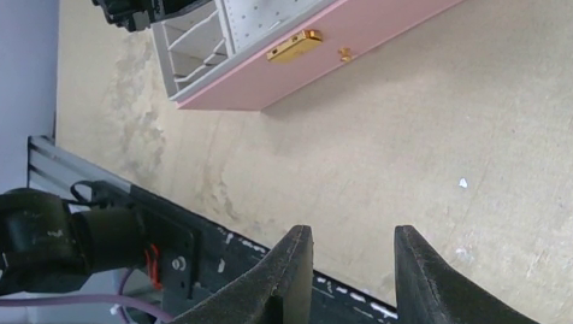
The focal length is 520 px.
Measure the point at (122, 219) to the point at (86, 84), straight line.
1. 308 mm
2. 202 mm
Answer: 2
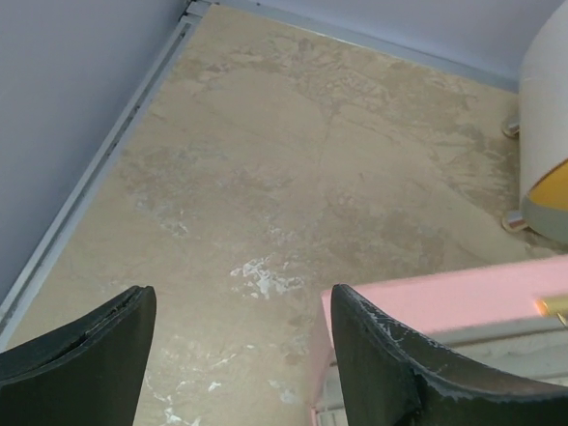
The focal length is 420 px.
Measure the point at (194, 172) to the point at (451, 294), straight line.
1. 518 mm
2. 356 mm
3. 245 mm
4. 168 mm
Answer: 2
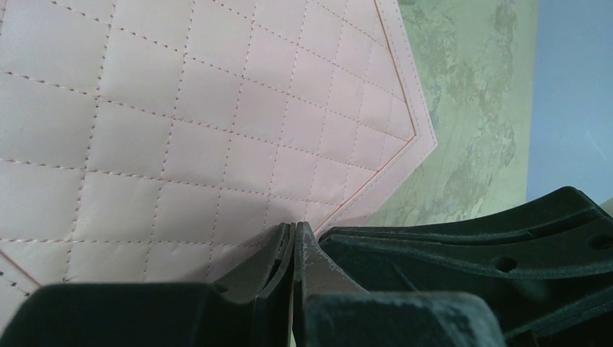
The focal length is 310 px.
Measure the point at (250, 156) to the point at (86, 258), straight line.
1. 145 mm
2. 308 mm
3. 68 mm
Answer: 3
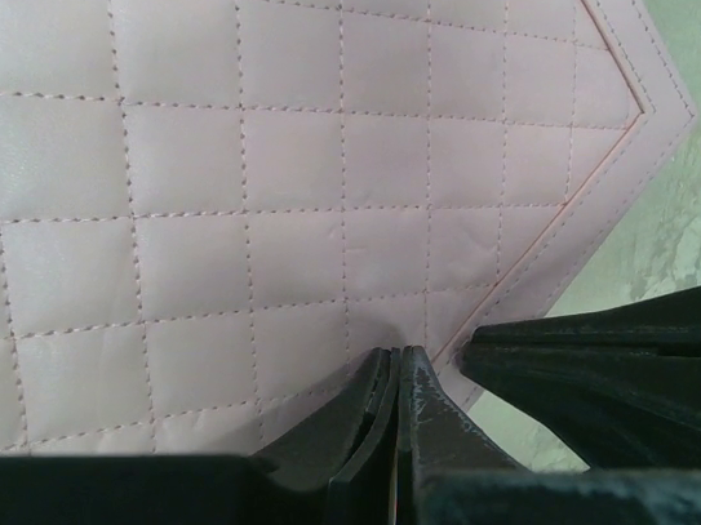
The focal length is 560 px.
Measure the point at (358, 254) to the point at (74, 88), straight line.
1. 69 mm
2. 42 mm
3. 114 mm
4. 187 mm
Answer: 1
